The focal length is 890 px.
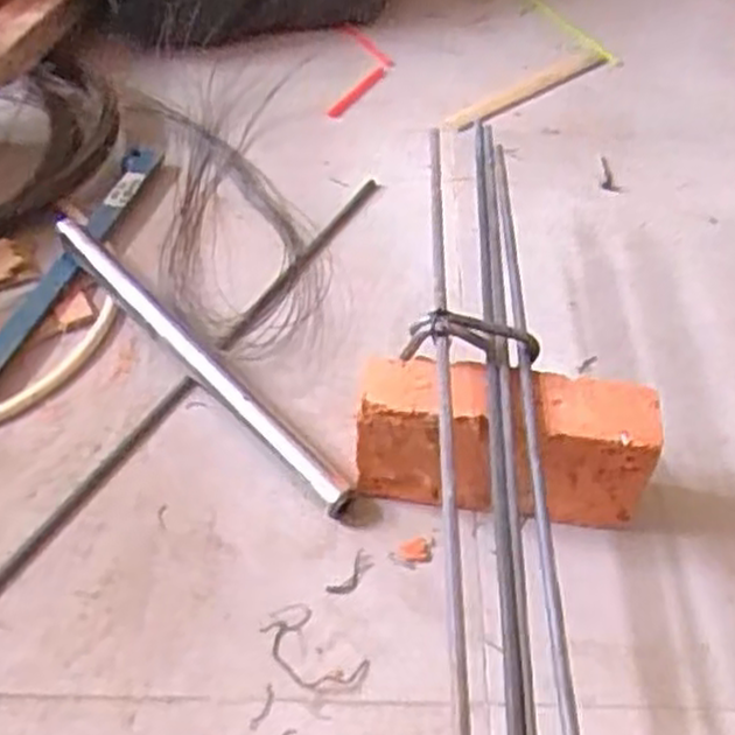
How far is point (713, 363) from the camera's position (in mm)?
719

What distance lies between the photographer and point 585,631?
56.1cm

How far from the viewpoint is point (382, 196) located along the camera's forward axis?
2.853 ft

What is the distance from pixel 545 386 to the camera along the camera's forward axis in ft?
1.842

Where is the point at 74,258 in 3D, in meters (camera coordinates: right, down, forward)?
(-0.244, -0.092, 0.750)

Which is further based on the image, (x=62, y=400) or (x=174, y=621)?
(x=62, y=400)

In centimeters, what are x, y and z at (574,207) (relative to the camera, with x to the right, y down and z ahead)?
(19.7, -15.3, 83.8)

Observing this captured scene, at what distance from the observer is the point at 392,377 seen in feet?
1.903

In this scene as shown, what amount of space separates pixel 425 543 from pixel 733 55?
0.765 meters

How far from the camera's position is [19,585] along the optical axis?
1.940ft

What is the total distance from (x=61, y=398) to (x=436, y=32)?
651 millimetres

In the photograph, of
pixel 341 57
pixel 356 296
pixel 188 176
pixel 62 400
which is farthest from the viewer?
pixel 341 57

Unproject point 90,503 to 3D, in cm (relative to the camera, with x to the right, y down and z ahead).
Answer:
(-19.2, 9.4, 63.4)

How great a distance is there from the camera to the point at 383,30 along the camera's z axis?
1.048 meters

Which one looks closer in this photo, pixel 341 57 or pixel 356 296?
pixel 356 296

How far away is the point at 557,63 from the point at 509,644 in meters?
0.688

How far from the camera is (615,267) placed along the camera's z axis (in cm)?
79.4

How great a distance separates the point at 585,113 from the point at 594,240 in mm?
203

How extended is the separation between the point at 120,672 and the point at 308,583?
123 mm

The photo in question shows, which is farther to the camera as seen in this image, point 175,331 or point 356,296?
point 356,296

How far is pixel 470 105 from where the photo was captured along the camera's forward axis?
3.143 ft

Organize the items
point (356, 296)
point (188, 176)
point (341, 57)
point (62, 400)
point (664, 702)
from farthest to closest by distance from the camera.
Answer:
point (341, 57), point (188, 176), point (356, 296), point (62, 400), point (664, 702)

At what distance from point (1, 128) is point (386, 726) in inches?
28.50
